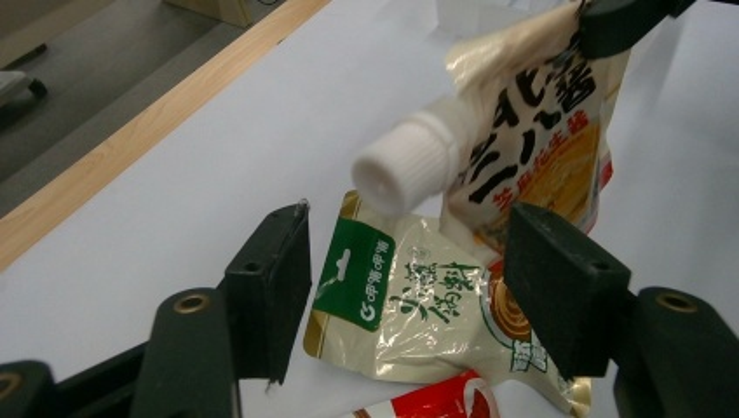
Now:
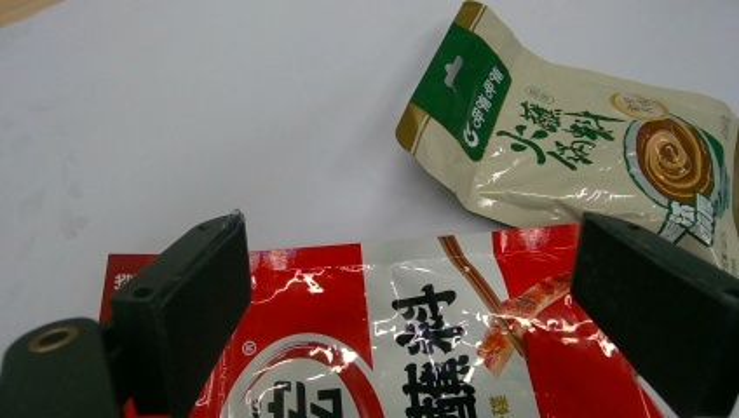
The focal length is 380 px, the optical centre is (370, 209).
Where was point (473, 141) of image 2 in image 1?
[370, 315]
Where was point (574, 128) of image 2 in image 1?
[446, 279]
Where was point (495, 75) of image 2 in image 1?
[381, 247]
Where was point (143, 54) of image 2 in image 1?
[103, 284]
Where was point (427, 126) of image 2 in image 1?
[328, 324]
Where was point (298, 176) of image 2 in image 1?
hidden
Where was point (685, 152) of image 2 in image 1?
hidden
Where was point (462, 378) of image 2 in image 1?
out of view
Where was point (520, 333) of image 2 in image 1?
out of view
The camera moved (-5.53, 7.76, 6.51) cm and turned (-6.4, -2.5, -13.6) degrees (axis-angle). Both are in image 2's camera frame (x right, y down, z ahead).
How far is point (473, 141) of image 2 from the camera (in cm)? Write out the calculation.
Same point in image 1: (370, 315)
Lens distortion: small
With the camera's turn undone = (370, 315) rotated by (6.4, 2.5, 13.6) degrees = (367, 270)
Disparity in y = 270 - 141 = 129 px
Pixels from centre = 270 - 209 = 61 px
Depth = (focal length × move down - pixels from centre × move ahead) / disparity = (380 × 7.76 - 61 × 6.51) / 129 = (2948.8 - 397.11) / 129 = 2551.69 / 129 = 19.8 cm
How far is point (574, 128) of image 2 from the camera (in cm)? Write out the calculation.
Same point in image 1: (446, 279)
Lens distortion: small
With the camera's turn undone = (446, 279) rotated by (6.4, 2.5, 13.6) degrees = (448, 254)
Disparity in x = 448 - 574 = -126 px
Pixels from centre = 448 - 370 = 78 px
Depth = (focal length × move right - pixels from centre × move ahead) / disparity = (380 × (-5.53) - 78 × 6.51) / (-126) = (-2101.4 - 507.78) / (-126) = -2609.18 / (-126) = 20.7 cm
